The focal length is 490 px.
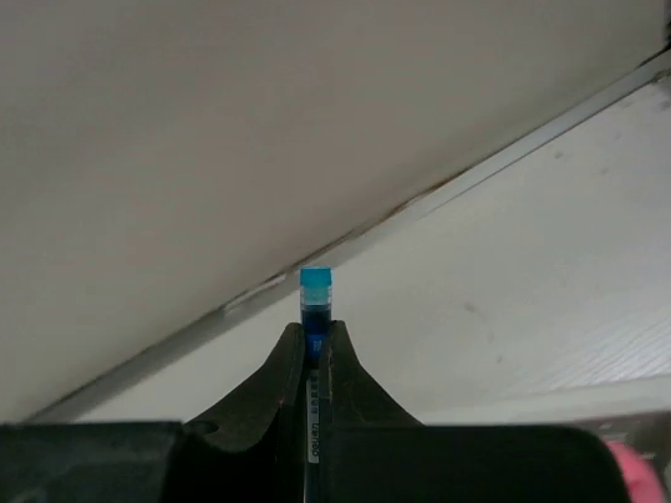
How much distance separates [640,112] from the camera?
455 mm

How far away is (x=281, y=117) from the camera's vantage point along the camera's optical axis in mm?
422

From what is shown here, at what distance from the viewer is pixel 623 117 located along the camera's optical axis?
1.510ft

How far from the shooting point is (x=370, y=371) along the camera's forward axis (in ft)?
1.421

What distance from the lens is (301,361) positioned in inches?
4.27

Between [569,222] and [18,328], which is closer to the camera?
[569,222]

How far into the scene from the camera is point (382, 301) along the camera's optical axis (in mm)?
467

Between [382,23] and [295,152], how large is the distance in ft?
0.424

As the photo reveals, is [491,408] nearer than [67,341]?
Yes

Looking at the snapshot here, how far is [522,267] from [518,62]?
190mm

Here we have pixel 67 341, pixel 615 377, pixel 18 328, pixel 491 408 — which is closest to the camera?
pixel 491 408

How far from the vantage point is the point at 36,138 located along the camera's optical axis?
37.1 cm

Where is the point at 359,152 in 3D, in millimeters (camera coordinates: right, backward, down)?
(22, -469, -93)

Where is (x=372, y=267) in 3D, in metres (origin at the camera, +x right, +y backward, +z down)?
(0.038, -0.495, 0.016)

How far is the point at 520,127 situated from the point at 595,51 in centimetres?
9.4

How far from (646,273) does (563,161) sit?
0.137m

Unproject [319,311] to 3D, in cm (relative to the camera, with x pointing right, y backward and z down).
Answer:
(-0.4, -13.2, 1.6)

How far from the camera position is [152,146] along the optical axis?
0.403m

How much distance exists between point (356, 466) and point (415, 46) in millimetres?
432

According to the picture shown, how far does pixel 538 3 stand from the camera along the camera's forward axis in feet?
1.388

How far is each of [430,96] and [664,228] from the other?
0.224 metres

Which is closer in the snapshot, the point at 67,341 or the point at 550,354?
the point at 550,354

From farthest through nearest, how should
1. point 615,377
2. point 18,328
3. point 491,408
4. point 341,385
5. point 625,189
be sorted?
1. point 18,328
2. point 625,189
3. point 615,377
4. point 491,408
5. point 341,385
